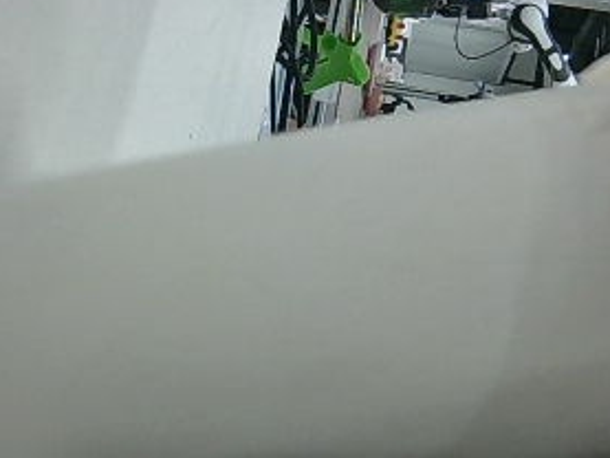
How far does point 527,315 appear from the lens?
0.114 m

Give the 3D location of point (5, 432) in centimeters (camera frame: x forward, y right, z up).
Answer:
(14.5, -4.2, -2.9)

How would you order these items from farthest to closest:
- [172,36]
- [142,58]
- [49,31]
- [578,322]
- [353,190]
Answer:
[172,36] > [142,58] > [49,31] > [353,190] > [578,322]

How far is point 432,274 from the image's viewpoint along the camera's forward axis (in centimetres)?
12.2

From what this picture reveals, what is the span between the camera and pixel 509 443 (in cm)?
11.9

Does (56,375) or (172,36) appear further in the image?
(172,36)

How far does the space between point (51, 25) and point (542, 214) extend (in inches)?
5.20

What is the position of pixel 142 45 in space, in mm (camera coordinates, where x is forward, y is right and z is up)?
(287, -46, 52)

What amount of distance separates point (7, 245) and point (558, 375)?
0.077 meters

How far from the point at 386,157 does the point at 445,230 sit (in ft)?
0.054

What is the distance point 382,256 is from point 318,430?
2.7cm

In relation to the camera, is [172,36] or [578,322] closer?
[578,322]

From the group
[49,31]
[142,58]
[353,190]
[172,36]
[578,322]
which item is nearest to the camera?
[578,322]

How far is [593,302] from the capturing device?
4.38 inches

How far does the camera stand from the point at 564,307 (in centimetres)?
11.3

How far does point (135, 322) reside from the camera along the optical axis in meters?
0.144

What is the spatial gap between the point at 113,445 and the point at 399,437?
4.2 centimetres

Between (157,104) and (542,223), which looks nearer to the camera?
(542,223)

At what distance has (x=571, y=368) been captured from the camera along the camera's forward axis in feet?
0.368

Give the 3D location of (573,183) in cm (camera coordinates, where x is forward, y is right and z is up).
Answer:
(11.5, 3.0, 0.5)

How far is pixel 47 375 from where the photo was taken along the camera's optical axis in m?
0.145

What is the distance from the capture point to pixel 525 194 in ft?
0.386
